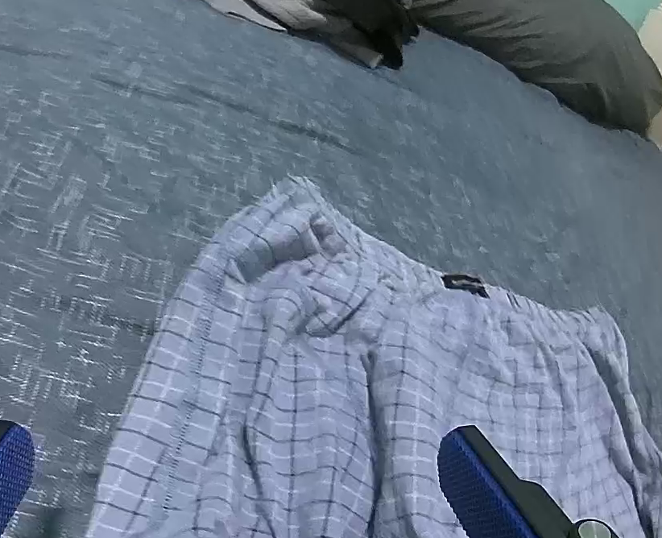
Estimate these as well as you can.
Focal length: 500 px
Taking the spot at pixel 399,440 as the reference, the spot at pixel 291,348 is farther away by 35 millimetres.
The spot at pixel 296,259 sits 239 millimetres from the camera.
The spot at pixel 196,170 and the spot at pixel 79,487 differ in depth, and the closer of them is the spot at pixel 79,487.
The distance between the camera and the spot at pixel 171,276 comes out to 220 millimetres.
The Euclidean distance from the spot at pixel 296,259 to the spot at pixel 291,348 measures 43 millimetres.
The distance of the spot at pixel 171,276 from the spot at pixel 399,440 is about 124 millimetres.
